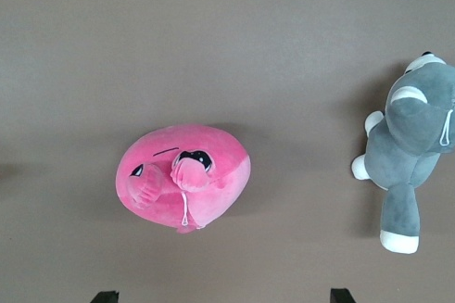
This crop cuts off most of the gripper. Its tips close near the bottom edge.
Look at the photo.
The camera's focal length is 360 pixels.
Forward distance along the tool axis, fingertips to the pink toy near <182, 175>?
0.240 meters
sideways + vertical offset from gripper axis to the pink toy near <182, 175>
0.061 meters left, 0.021 meters up
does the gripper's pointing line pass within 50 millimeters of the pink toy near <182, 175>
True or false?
false
